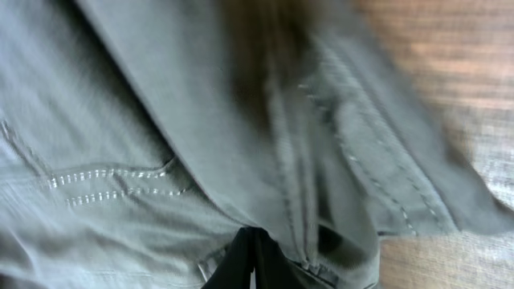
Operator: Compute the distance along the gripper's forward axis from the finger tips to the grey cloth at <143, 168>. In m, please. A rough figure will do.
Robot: approx. 0.02 m
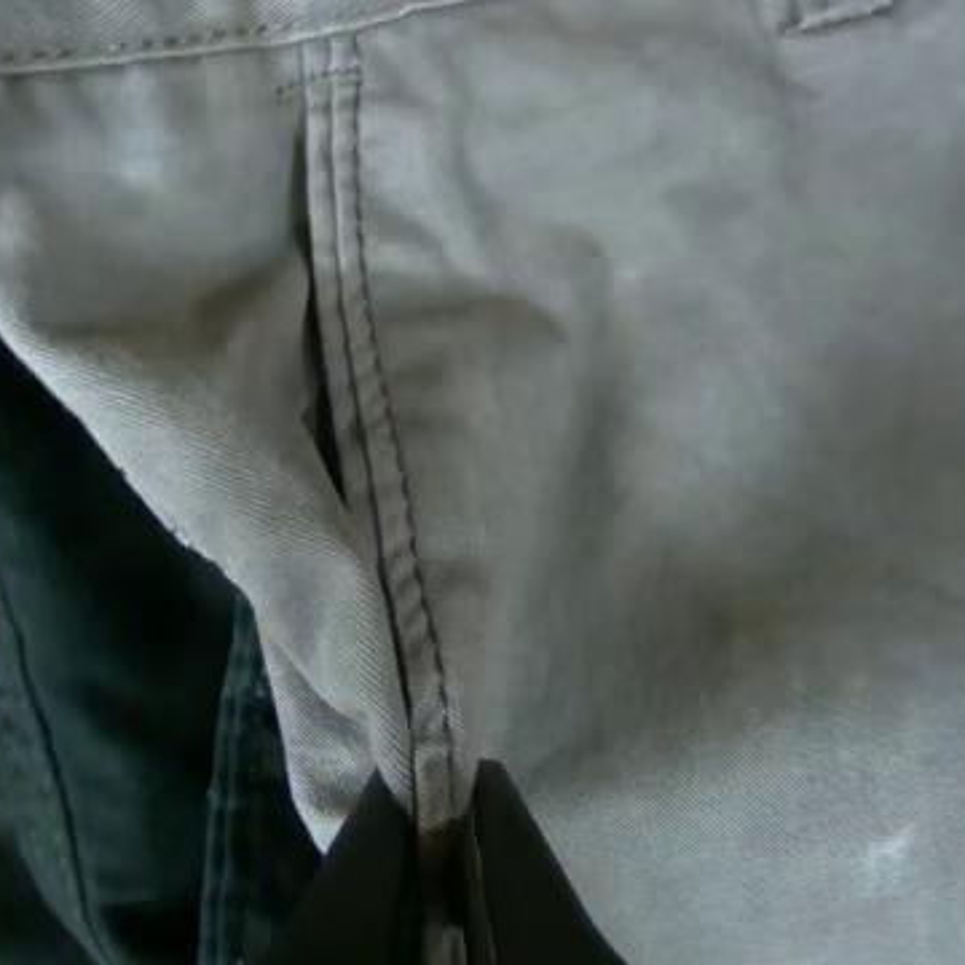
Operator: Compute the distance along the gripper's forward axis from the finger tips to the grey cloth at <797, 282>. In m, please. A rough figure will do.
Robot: approx. 0.05 m
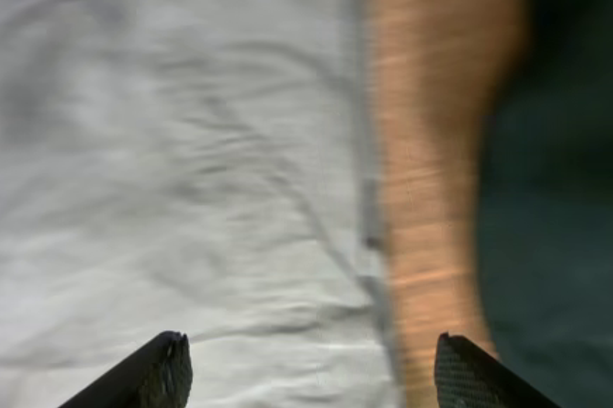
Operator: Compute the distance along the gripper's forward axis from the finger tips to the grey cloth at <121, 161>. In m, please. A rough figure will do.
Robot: approx. 0.08 m
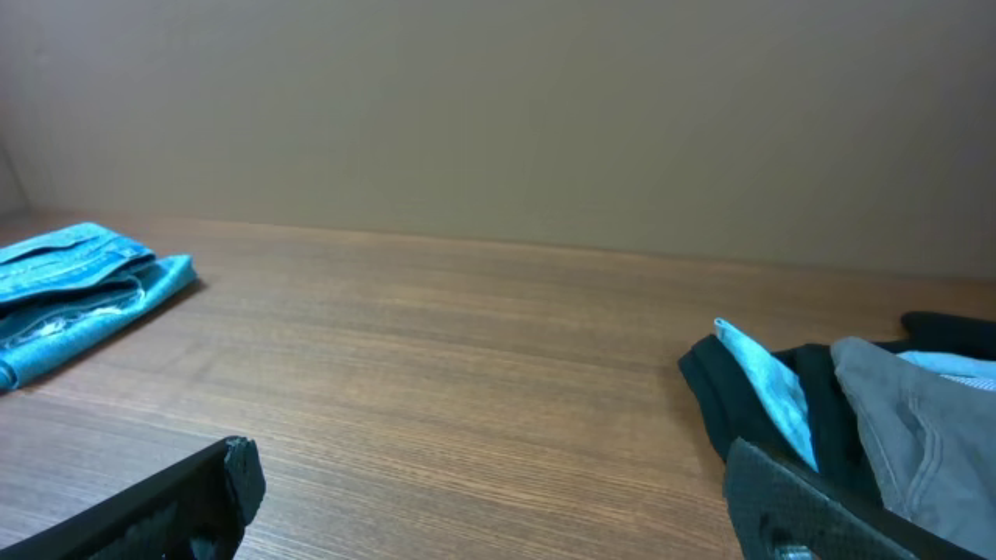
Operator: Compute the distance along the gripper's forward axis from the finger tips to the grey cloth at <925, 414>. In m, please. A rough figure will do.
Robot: approx. 0.18 m
